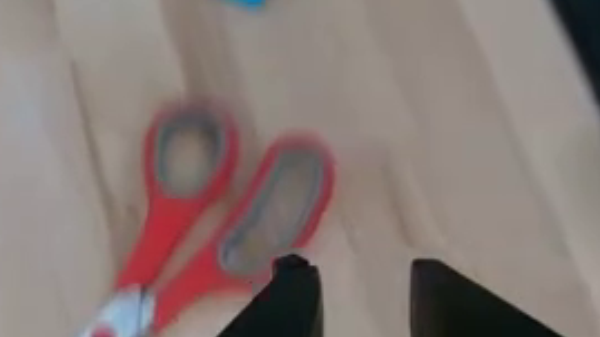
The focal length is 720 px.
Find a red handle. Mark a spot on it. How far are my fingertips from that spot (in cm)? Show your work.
Where the fingertips would meet: pixel (360, 283), depth ~ 11.0 cm
Red handle: pixel (177, 208), depth ~ 30.0 cm
Forward = object depth - fingertip depth = 30.0 - 11.0 = 19.0 cm
Right of the fingertips ~ -5.8 cm
Down from the fingertips ~ 0.2 cm
Total distance = sqrt(forward**2 + right**2 + down**2) = sqrt(19.0**2 + (-5.8)**2 + 0.2**2) = 19.9 cm
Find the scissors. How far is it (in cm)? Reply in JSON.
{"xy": [230, 264], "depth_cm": 29.5}
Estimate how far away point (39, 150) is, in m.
0.305
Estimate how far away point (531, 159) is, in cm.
32.6
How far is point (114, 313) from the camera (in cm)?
28.3
